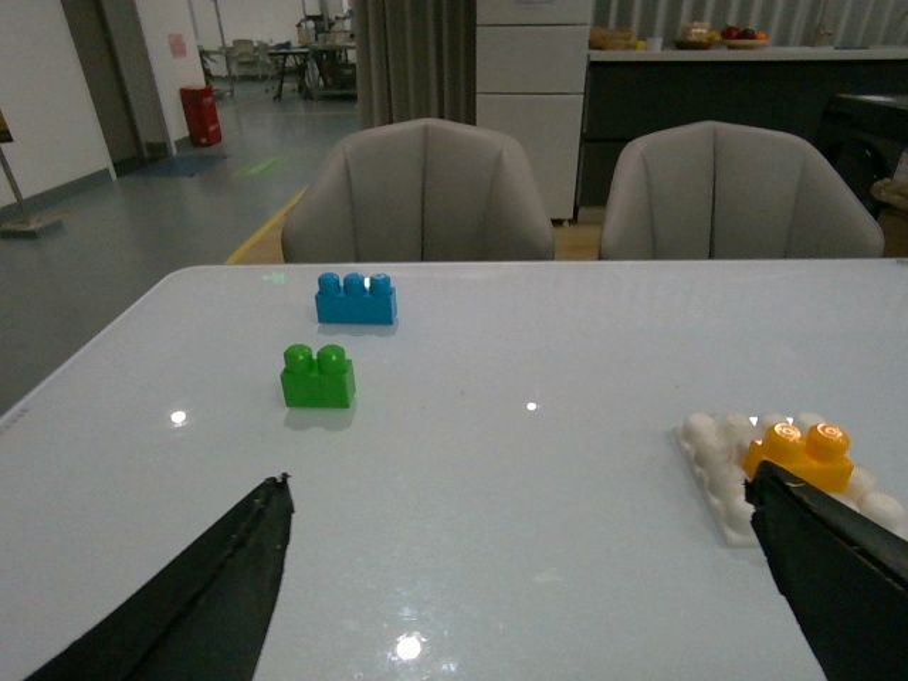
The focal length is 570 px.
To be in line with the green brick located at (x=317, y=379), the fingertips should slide 5.3 in left.
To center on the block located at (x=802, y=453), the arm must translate right.
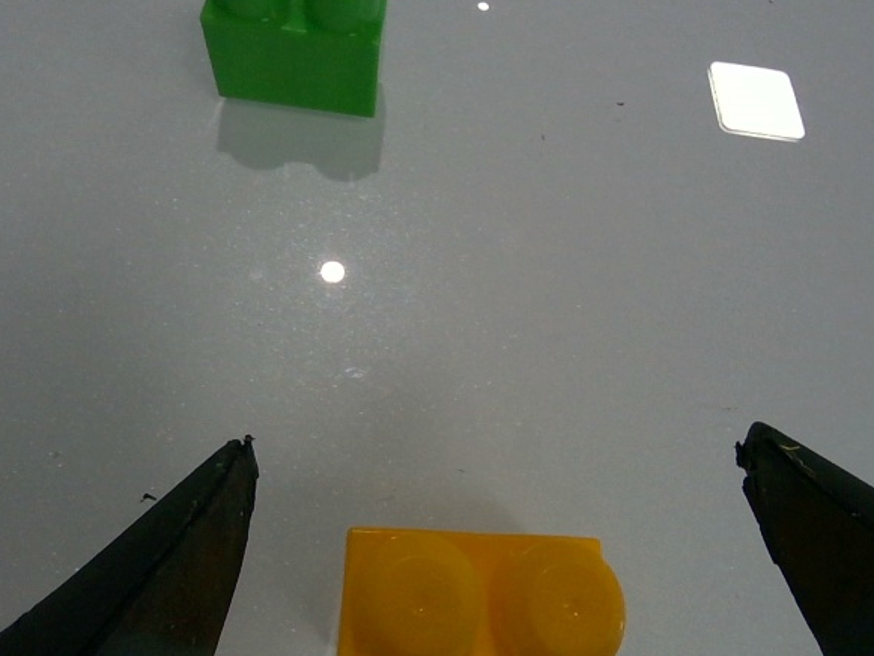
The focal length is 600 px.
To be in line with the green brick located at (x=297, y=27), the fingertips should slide 2.1 in left.
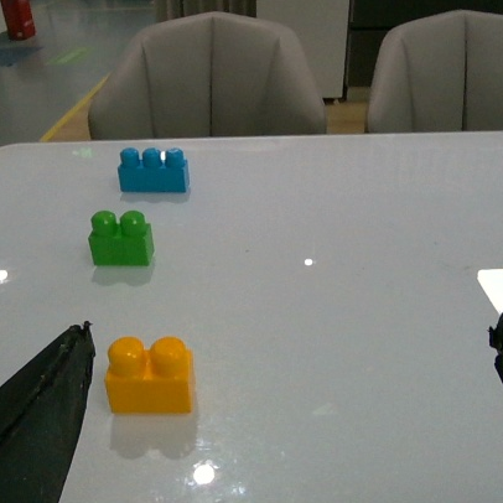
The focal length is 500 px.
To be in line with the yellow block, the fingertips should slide 2.8 in left.
